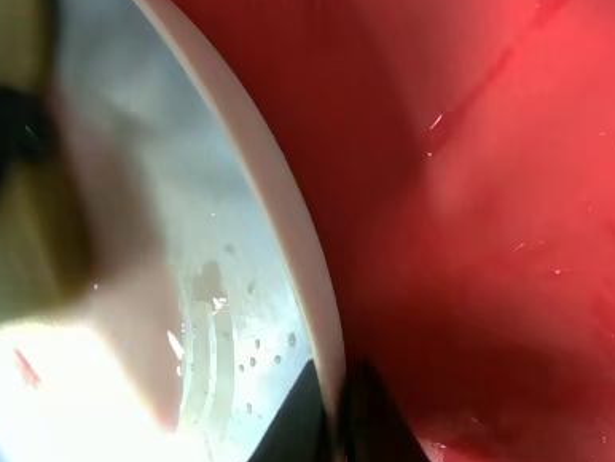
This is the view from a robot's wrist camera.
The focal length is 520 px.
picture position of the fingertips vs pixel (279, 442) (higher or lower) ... Higher.
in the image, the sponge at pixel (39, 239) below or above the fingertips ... Above.
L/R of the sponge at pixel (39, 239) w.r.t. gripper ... Left.
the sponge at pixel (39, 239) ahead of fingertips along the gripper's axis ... 0.027 meters.
